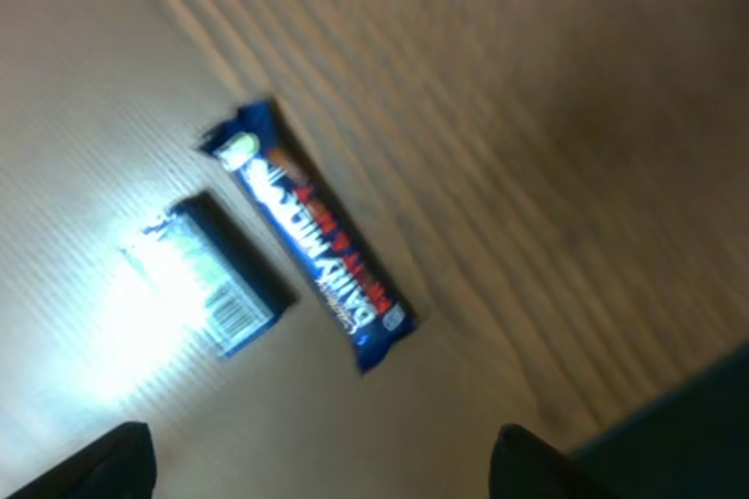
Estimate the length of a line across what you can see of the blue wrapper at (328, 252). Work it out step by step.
True size ≈ 12.8 cm
Edges: (232, 119), (394, 343)
Size in pixels = sqrt((394 - 232)^2 + (343 - 119)^2) = 276 px
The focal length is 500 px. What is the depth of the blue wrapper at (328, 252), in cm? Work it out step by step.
Depth = focal length * true size / size in pixels = 500 * 12.8 / 276 = 23.2 cm
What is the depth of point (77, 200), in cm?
26.3
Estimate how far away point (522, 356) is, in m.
0.258
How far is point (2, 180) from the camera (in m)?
0.265
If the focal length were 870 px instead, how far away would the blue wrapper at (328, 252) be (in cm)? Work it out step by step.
Depth = focal length * true size / size in pixels = 870 * 12.8 / 276 = 40.3 cm
